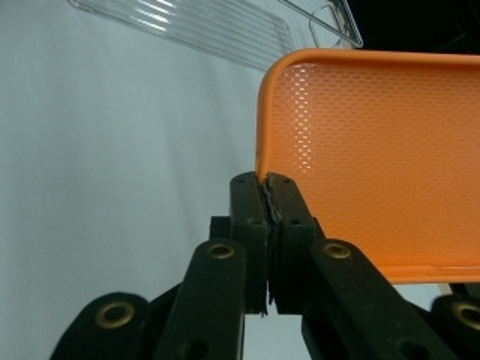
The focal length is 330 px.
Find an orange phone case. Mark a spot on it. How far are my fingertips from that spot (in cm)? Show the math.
Where the fingertips would meet: pixel (257, 204), depth ≈ 11.2 cm
Orange phone case: pixel (405, 135), depth ≈ 9.8 cm
Ahead = object depth - fingertip depth = 9.8 - 11.2 = -1.4 cm
Right of the fingertips ≈ 4.4 cm
Down from the fingertips ≈ -2.2 cm
Straight-line distance = √(ahead² + right² + down²) = √((-1.4)² + 4.4² + (-2.2)²) = 5.1 cm
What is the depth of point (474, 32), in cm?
99.7
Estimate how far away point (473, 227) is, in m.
0.11
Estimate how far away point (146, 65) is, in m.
0.24
